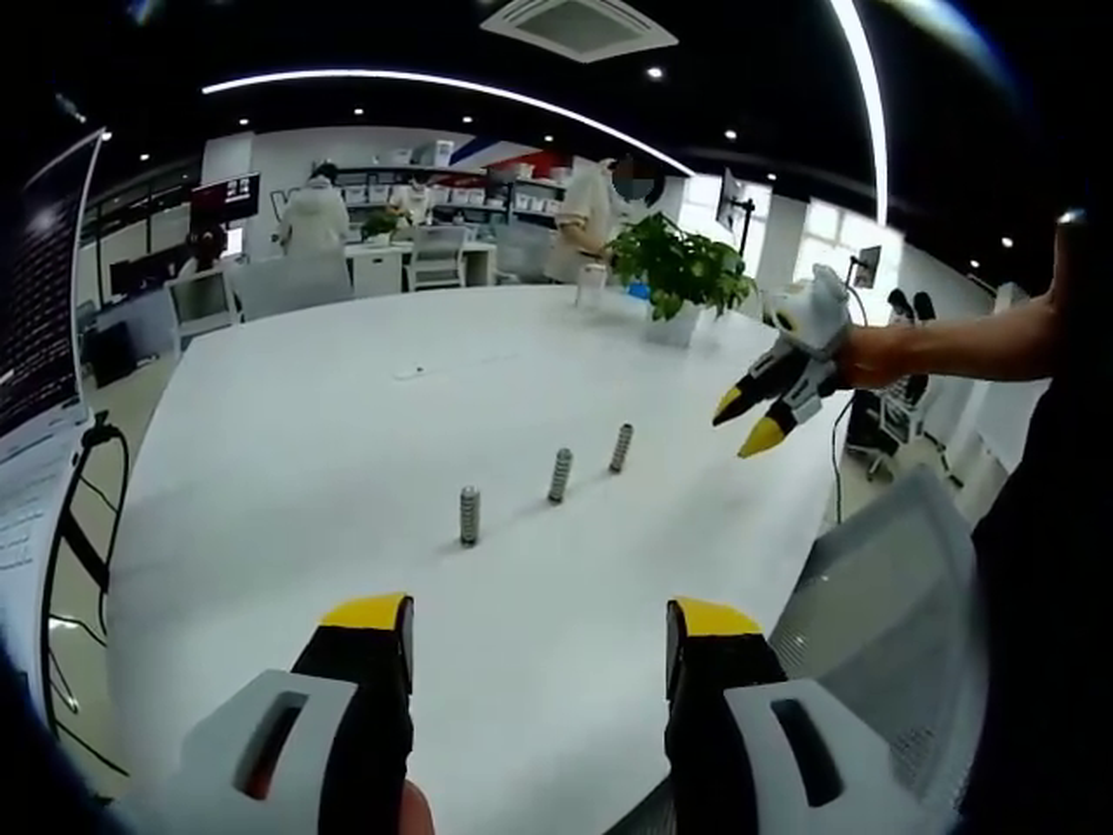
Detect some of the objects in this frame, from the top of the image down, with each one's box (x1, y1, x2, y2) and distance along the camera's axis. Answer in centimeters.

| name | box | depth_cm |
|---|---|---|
| green potted plant | [360, 209, 398, 245] | 289.6 |
| green potted plant | [610, 214, 755, 346] | 77.9 |
| gray mesh chair | [403, 226, 468, 292] | 279.5 |
| gray mesh chair | [230, 252, 353, 322] | 91.1 |
| metal spring | [548, 447, 574, 503] | 32.8 |
| metal spring | [461, 485, 480, 546] | 26.8 |

